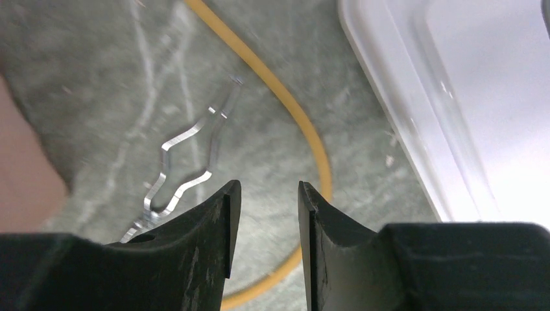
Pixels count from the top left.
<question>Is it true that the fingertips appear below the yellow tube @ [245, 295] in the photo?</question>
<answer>No.</answer>
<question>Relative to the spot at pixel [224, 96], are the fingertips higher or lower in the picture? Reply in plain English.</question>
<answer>The fingertips are lower in the picture.</answer>
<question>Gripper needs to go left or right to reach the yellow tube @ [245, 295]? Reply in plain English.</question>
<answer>Horizontally, the yellow tube @ [245, 295] is offset from the gripper to the left.</answer>
